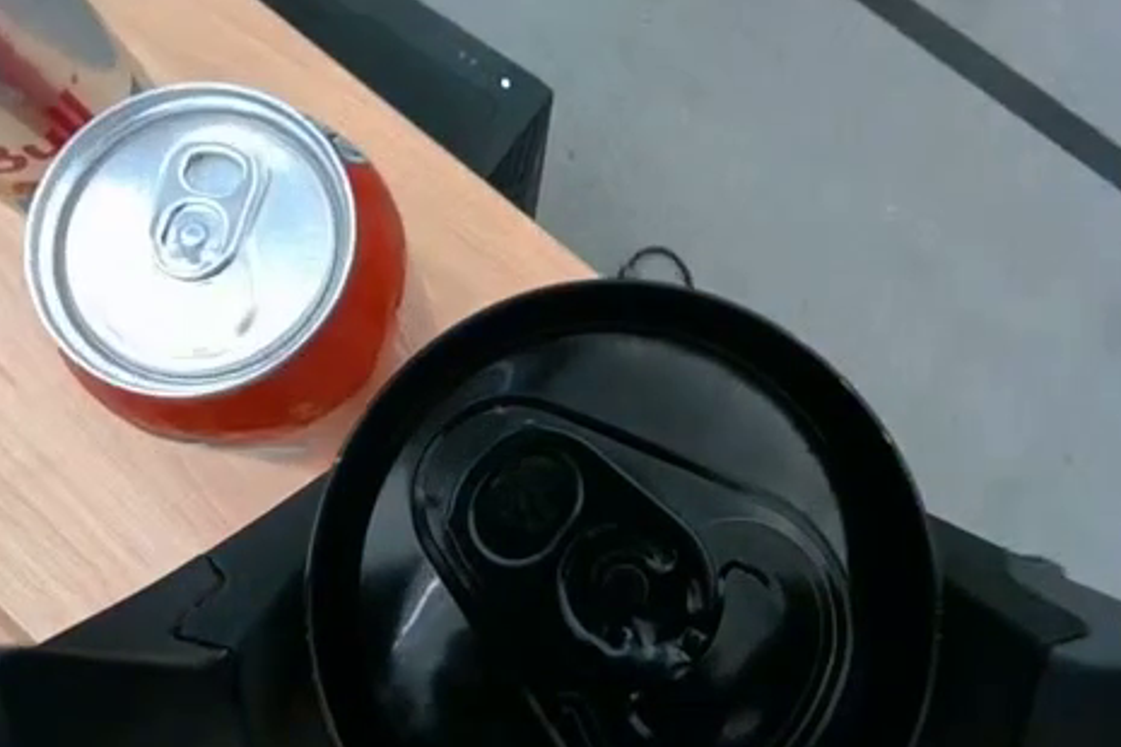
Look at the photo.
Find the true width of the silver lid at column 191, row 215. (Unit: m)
0.055 metres
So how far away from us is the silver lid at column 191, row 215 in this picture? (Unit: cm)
13.2 centimetres
